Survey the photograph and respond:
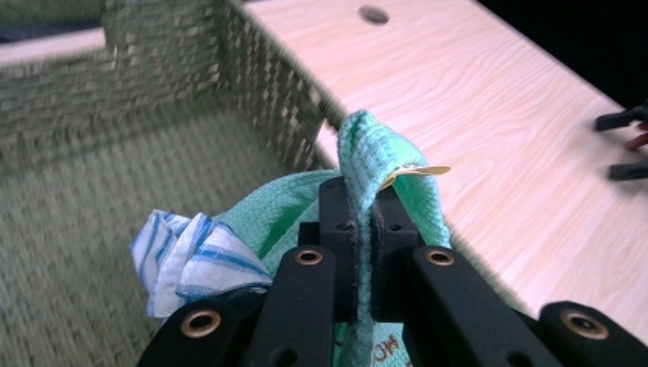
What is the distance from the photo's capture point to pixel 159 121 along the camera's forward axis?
1.003 feet

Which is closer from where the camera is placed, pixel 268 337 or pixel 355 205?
pixel 268 337

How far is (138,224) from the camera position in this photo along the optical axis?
9.91 inches

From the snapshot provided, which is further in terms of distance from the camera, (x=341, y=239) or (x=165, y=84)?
(x=165, y=84)

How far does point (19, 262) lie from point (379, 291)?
0.854 feet

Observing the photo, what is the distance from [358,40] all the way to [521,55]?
294 mm

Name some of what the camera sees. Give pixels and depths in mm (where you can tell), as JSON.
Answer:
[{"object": "green cloth", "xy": [359, 153], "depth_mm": 102}, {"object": "basket", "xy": [115, 98], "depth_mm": 287}, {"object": "blue-striped white cloth", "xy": [187, 256]}]

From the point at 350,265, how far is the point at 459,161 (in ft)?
1.09

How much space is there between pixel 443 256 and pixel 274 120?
227 mm

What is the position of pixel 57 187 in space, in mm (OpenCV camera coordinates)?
(-205, 3, 252)

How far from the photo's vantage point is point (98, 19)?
9.25 inches

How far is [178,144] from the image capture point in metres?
0.30

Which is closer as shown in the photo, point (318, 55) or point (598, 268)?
point (598, 268)

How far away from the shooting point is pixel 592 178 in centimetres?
41.5

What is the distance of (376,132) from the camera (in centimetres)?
10.4

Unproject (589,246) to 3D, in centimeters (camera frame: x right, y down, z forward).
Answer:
(28.3, 6.8, 35.2)

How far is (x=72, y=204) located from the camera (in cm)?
24.9

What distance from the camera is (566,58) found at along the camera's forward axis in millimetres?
1022
